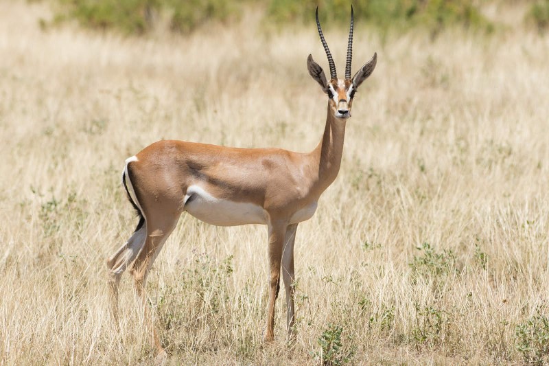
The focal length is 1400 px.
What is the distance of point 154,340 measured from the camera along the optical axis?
909 centimetres

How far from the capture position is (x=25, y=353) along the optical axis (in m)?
8.52

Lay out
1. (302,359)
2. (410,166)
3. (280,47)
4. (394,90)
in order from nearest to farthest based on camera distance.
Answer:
1. (302,359)
2. (410,166)
3. (394,90)
4. (280,47)

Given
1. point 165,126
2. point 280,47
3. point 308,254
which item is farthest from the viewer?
point 280,47

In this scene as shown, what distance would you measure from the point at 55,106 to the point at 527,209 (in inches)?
398

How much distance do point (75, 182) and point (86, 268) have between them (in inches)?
159

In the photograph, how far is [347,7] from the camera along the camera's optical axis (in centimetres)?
3180

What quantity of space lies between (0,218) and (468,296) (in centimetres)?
466

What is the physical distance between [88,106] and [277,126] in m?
3.82

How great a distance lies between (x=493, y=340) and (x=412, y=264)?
170 centimetres

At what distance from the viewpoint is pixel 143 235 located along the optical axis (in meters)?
9.78

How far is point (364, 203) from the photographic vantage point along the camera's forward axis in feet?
45.2

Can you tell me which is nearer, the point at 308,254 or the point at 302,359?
the point at 302,359

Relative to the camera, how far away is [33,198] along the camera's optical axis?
13.7m

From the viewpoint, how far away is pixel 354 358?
356 inches

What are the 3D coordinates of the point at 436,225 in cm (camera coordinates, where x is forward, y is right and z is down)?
(1270, 147, 39)

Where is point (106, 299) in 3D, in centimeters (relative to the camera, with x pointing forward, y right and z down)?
(987, -119, 82)

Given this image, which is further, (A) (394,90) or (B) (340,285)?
(A) (394,90)

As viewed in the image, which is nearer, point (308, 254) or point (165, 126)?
point (308, 254)

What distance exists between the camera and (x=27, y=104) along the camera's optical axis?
2106 cm

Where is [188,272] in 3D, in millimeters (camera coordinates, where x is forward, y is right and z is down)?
(10531, -650, 673)

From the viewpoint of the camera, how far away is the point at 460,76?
2405cm

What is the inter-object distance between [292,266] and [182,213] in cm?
318
